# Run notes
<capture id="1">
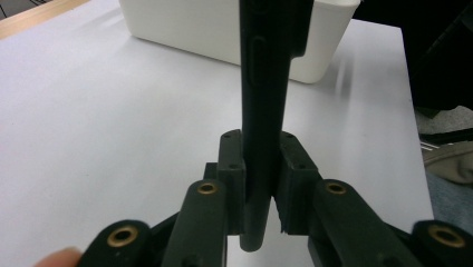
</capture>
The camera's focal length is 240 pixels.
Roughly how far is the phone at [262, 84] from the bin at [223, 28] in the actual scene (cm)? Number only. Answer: 22.9
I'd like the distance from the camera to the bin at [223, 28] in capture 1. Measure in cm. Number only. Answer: 27.0
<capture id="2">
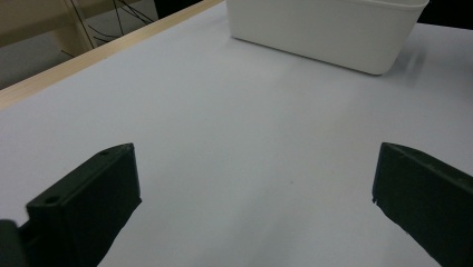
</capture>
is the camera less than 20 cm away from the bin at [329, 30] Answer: No
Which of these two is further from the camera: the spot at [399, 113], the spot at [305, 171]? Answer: spot at [399, 113]
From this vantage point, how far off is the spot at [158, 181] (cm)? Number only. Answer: 22.6
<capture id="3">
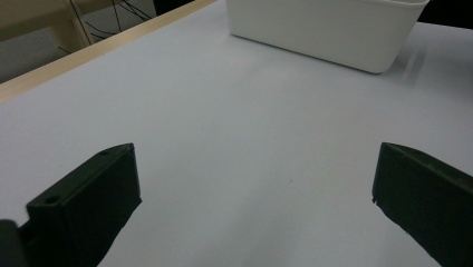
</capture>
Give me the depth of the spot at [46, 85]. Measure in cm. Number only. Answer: 33.3
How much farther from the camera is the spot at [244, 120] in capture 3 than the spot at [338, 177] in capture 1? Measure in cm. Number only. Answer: 7.0
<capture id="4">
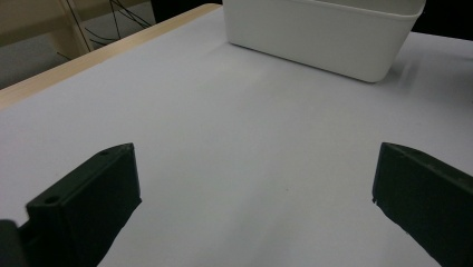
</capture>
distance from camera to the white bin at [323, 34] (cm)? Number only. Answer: 32.9
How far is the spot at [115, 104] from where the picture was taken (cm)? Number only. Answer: 31.6
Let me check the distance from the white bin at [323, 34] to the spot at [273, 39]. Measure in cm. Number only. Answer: 7.8
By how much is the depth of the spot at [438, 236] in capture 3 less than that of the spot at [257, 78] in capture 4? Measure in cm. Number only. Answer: 29.3
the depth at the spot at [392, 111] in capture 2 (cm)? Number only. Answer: 29.4
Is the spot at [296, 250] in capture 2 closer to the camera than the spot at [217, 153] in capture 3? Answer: Yes
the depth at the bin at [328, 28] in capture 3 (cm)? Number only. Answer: 32.7
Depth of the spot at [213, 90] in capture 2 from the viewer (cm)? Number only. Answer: 32.9
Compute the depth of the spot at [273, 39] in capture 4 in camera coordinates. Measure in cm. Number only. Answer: 37.6
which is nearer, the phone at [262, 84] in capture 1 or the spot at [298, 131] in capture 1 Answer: phone at [262, 84] in capture 1
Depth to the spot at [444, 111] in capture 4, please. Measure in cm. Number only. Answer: 30.6
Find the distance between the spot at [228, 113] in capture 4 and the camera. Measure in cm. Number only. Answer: 30.3
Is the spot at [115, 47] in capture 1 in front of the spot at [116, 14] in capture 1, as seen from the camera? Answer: Yes
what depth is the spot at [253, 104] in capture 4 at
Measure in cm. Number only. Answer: 31.5
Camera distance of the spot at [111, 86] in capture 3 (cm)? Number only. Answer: 33.1
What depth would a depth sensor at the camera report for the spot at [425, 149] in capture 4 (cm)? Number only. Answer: 26.0
